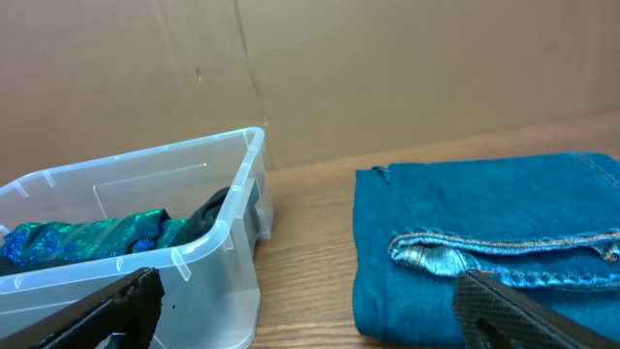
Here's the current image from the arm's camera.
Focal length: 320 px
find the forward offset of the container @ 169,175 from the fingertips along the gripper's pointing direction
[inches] The container @ 169,175 is 14.2 inches ahead.
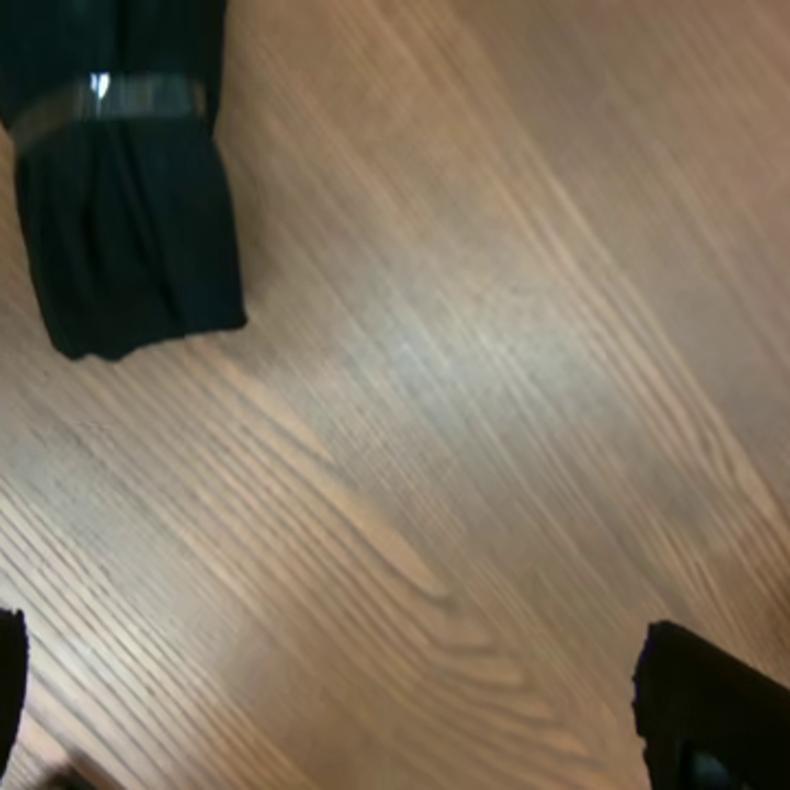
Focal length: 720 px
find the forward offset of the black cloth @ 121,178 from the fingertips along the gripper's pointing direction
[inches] The black cloth @ 121,178 is 7.9 inches ahead.
